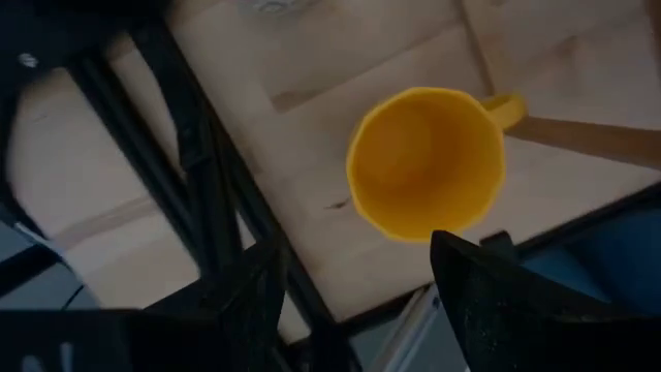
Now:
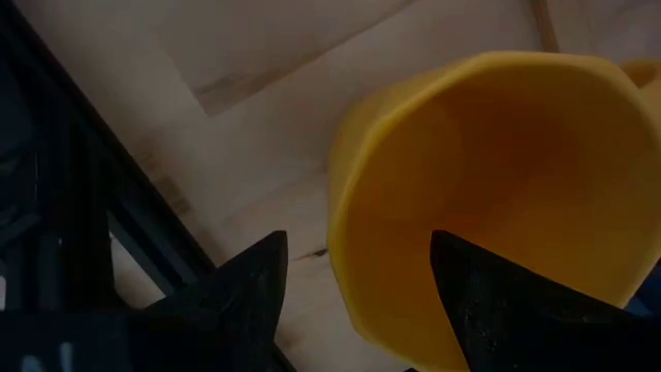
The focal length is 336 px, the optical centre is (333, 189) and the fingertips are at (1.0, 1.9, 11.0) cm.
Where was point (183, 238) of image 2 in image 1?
[256, 191]
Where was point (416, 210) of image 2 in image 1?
[404, 180]
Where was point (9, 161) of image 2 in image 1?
[186, 129]
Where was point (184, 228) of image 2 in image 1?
[257, 183]
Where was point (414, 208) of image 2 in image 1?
[403, 178]
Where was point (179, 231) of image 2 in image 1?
[255, 184]
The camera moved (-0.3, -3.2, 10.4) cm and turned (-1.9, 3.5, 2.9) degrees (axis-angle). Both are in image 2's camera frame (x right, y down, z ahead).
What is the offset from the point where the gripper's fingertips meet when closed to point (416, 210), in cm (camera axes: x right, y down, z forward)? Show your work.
Same point in image 1: (404, 180)
Lens distortion: small
With the camera's turn undone = (404, 180) rotated by (1.9, -3.5, -2.9) degrees = (382, 166)
Disparity in y = 166 − 210 = -44 px
Pixels from centre = 166 − 189 = -23 px
Depth = (focal length × move down − pixels from centre × move ahead) ÷ disparity = (336 × (-3.2) − (-23) × 10.4) ÷ (-44) = (-1075.2 − (-239.2)) ÷ (-44) = -836 ÷ (-44) = 19.0 cm
Right of the camera = (x − centre x) × depth ÷ focal length = (416 − 333) × 19.0 ÷ 336 = 4.7 cm
Down from the camera = (y − centre y) × depth ÷ focal length = (210 − 189) × 19.0 ÷ 336 = 1.2 cm
Offset = (right, down, depth) − fingertips = (4.7, 1.2, 19.0) − (1.0, 1.9, 11.0) = (3.7, -0.7, 8.0) cm
Between the fingers? no
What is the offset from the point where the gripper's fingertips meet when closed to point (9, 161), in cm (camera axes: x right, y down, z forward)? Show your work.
Same point in image 1: (186, 129)
Lens distortion: small
With the camera's turn undone = (186, 129) rotated by (1.9, -3.5, -2.9) degrees = (157, 124)
Disparity in x = 157 − 9 = 148 px
Pixels from centre = 157 − 333 = -176 px
Depth = (focal length × move right − pixels from centre × move ahead) ÷ disparity = (336 × (-0.3) − (-176) × 10.4) ÷ 148 = (-100.8 − (-1830.4)) ÷ 148 = 1729.6 ÷ 148 = 11.7 cm
Right of the camera = (x − centre x) × depth ÷ focal length = (9 − 333) × 11.7 ÷ 336 = -11.3 cm
Down from the camera = (y − centre y) × depth ÷ focal length = (161 − 189) × 11.7 ÷ 336 = -1.0 cm
Offset = (right, down, depth) − fingertips = (-11.3, -1.0, 11.7) − (1.0, 1.9, 11.0) = (-12.3, -2.9, 0.7) cm
Between the fingers? no
